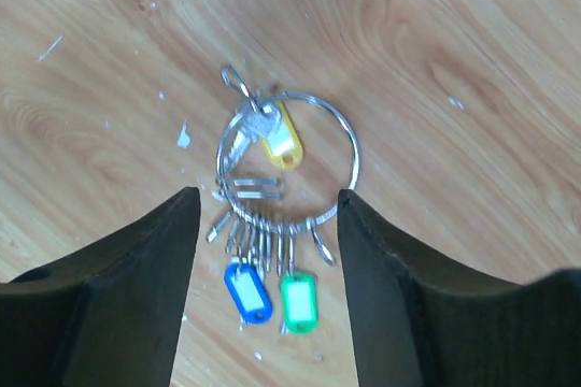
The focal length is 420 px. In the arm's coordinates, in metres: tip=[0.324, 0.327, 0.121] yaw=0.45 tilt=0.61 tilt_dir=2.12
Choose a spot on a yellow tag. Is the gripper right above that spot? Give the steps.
Yellow tag: pixel (282, 146)
Going straight down, the gripper lands at: (286, 133)
Gap right in the image ≈ -0.003 m
Gap up in the image ≈ -0.008 m
Image right, in the arm's axes = (cos(yaw), sin(yaw)) = (cos(0.45), sin(0.45)) = (0.900, 0.435)
Image up, in the arm's axes = (-sin(yaw), cos(yaw)) = (-0.435, 0.900)
Move = gap right × image right + gap up × image up = -0.003 × (0.900, 0.435) + (-0.008) × (-0.435, 0.900) = (0.001, -0.009) m
Target = tip + move = (0.324, 0.327) + (0.001, -0.009) = (0.325, 0.318) m
Distance to move = √(0.001² + (-0.009)²) = 0.009 m
Lined up (within 0.02 m)? 0.009 < 0.02, so yes
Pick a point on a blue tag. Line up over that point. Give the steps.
Blue tag: pixel (241, 278)
Going straight down, the gripper lands at: (286, 133)
Gap right in the image ≈ -0.030 m
Gap up in the image ≈ -0.099 m
Image right, in the arm's axes = (cos(yaw), sin(yaw)) = (cos(0.45), sin(0.45)) = (0.900, 0.435)
Image up, in the arm's axes = (-sin(yaw), cos(yaw)) = (-0.435, 0.900)
Move = gap right × image right + gap up × image up = -0.030 × (0.900, 0.435) + (-0.099) × (-0.435, 0.900) = (0.016, -0.102) m
Target = tip + move = (0.324, 0.327) + (0.016, -0.102) = (0.340, 0.225) m
Distance to move = √(0.016² + (-0.102)²) = 0.103 m
Lined up before the move (within 0.02 m)? 0.103 ≥ 0.02, so no
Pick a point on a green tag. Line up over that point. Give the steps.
Green tag: pixel (299, 286)
Going straight down, the gripper lands at: (286, 133)
Gap right in the image ≈ 0.008 m
Gap up in the image ≈ -0.103 m
Image right, in the arm's axes = (cos(yaw), sin(yaw)) = (cos(0.45), sin(0.45)) = (0.900, 0.435)
Image up, in the arm's axes = (-sin(yaw), cos(yaw)) = (-0.435, 0.900)
Move = gap right × image right + gap up × image up = 0.008 × (0.900, 0.435) + (-0.103) × (-0.435, 0.900) = (0.052, -0.089) m
Target = tip + move = (0.324, 0.327) + (0.052, -0.089) = (0.376, 0.238) m
Distance to move = √(0.052² + (-0.089)²) = 0.103 m
Lined up before the move (within 0.02 m)? 0.103 ≥ 0.02, so no
